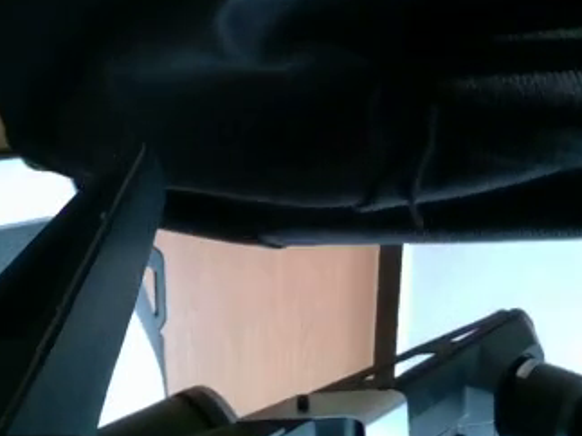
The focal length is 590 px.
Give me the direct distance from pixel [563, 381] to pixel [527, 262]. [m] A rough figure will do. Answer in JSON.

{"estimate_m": 1.0}

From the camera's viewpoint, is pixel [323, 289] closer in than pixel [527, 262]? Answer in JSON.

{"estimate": false}

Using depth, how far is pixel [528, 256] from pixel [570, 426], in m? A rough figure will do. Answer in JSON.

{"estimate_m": 1.0}

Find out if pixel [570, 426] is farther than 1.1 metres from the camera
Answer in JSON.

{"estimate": false}

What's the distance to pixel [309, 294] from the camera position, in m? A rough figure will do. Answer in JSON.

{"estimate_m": 1.7}

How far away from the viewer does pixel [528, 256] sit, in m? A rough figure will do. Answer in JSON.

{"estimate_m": 1.5}

